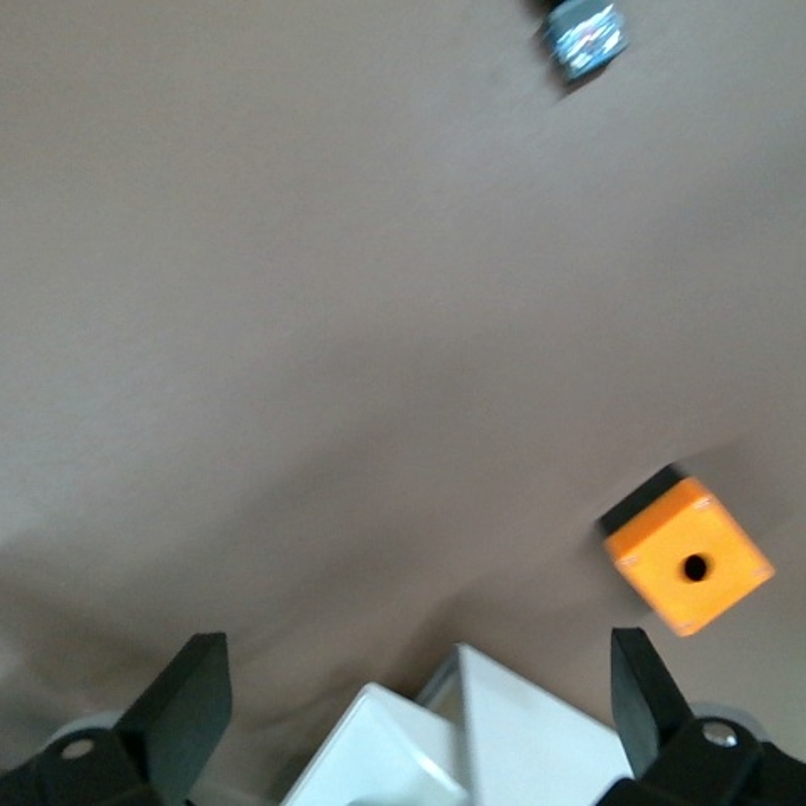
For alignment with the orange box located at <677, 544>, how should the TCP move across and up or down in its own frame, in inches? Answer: right by 6.0 in, down by 2.3 in
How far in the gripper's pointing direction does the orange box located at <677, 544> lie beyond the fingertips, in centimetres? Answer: 24.7 cm
